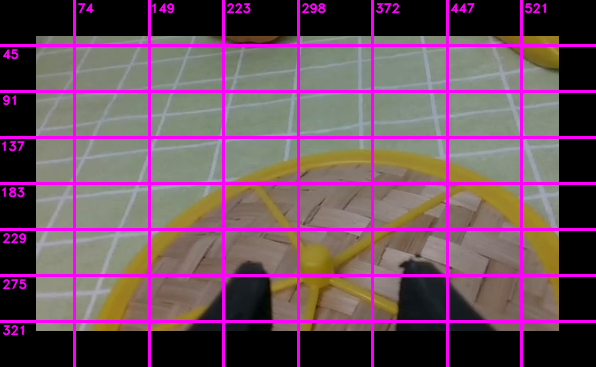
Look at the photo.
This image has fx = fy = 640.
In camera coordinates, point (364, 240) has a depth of 29.8 cm.
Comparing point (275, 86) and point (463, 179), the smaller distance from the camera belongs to point (463, 179).
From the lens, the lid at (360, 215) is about 31.3 cm away.
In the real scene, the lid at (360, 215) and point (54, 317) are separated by 15.5 cm, point to point.
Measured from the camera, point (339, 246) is 30.1 cm away.
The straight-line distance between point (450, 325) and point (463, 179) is 23.4 cm.
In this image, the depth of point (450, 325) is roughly 9.1 cm.
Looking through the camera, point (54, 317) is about 31.6 cm away.
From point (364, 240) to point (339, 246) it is 1.2 cm.
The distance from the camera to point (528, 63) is 38.7 cm.
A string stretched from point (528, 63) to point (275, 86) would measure 16.2 cm.
